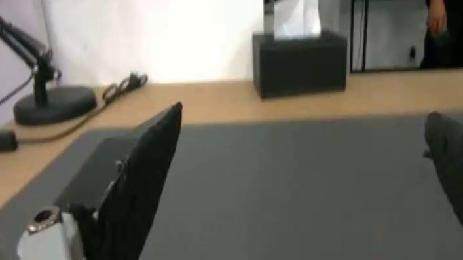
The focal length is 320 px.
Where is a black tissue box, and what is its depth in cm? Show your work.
Location: (305, 65)
Opposite edges: (253, 66), (346, 61)
Size in the image = sqrt((346 - 253)^2 + (66 - 61)^2) = 93 px
Real size: about 20.9 cm
Depth = focal length * real size / size in the image = 320 * 20.9 / 93 = 71.9 cm
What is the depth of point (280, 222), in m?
0.36
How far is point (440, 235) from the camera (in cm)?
33.6
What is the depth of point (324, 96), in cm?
71.5
